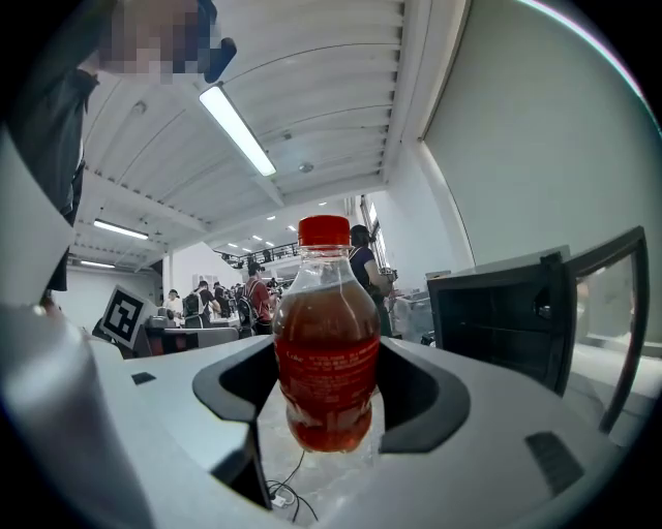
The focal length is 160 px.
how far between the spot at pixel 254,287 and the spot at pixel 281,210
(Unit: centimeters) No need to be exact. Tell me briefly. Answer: From the spot at pixel 254,287 to the spot at pixel 281,210 it is 163 cm.
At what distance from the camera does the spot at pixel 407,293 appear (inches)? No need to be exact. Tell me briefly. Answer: From where the picture was taken, the spot at pixel 407,293 is about 95 in away.
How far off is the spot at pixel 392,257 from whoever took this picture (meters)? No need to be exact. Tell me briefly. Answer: The camera sees the spot at pixel 392,257 at a depth of 3.47 m.
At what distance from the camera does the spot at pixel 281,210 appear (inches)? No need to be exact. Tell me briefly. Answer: The z-distance from the camera to the spot at pixel 281,210 is 114 in.
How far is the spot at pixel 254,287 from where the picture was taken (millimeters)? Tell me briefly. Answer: The range from the camera to the spot at pixel 254,287 is 1979 mm.
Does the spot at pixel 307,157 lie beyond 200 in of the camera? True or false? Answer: false
